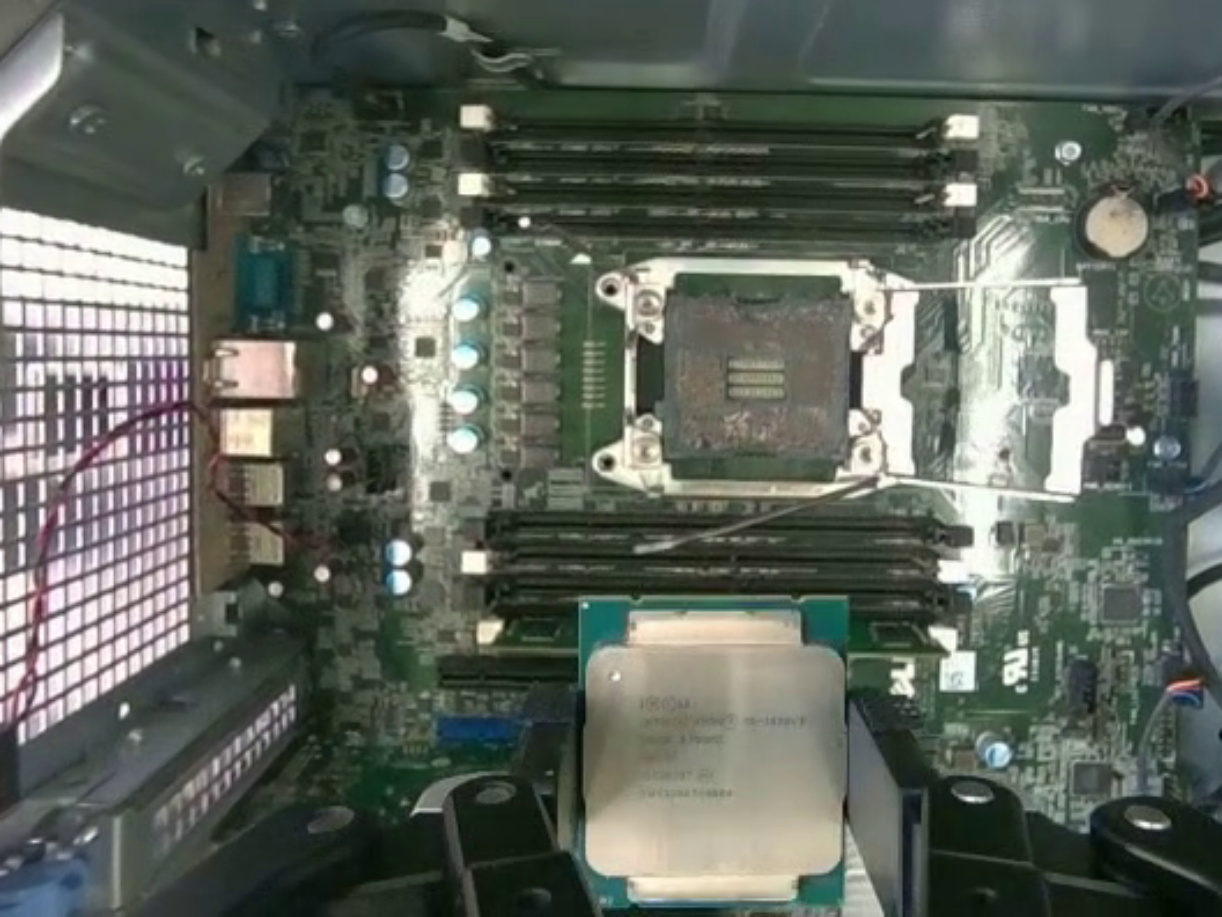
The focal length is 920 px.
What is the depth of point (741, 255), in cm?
29.6
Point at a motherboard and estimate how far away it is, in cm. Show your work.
Pixel: (561, 348)
Opposite edges: (220, 449), (1185, 462)
Apparent size = √((1185 − 220)² + (462 − 449)²) = 965 px
True size ≈ 30.3 cm
Depth = focal length × true size / apparent size = 920 × 30.3 / 965 = 28.9 cm
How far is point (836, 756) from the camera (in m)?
0.146
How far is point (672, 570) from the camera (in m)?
0.297
